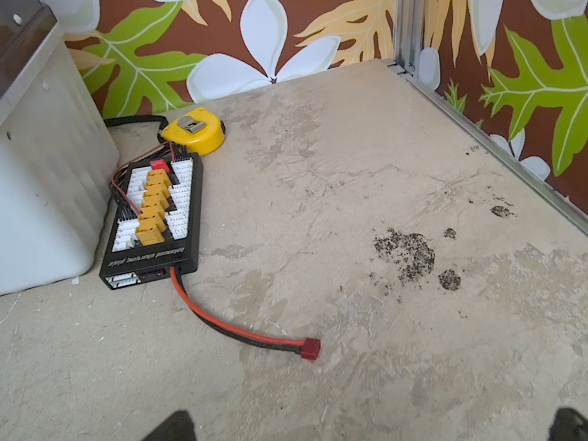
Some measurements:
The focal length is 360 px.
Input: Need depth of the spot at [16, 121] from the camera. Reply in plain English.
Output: The camera is 27.5 centimeters from the spot at [16, 121].
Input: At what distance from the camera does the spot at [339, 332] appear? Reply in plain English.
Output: 26.4 centimeters from the camera.
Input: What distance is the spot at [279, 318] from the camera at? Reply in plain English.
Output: The depth is 28.2 centimeters.
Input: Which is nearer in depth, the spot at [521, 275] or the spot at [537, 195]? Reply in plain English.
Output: That's the spot at [521, 275].
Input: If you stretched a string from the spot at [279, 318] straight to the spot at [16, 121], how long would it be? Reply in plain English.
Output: Straight line: 20.8 centimeters.
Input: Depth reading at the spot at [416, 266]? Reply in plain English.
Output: 29.0 centimeters.
